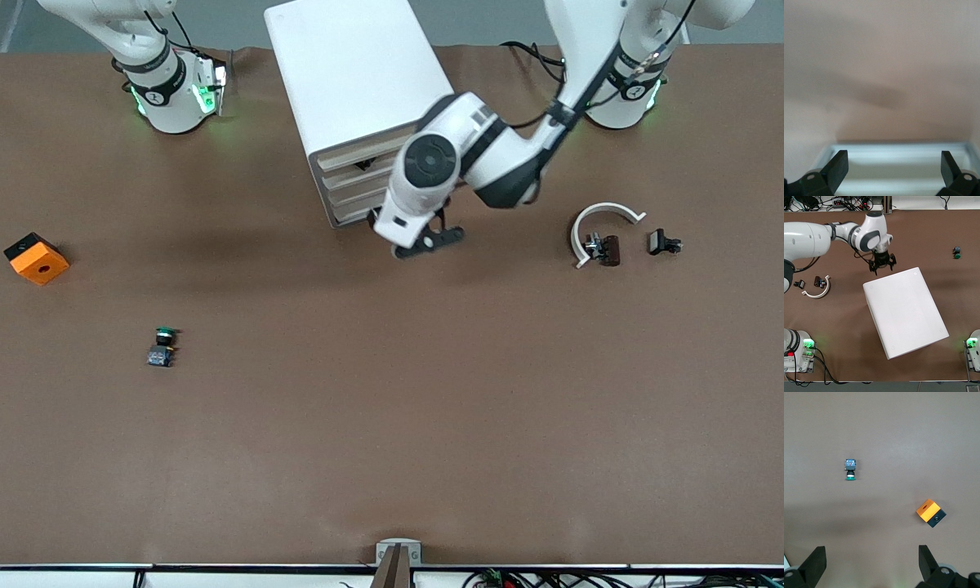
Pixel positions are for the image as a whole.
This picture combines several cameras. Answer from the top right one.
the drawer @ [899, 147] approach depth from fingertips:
136mm
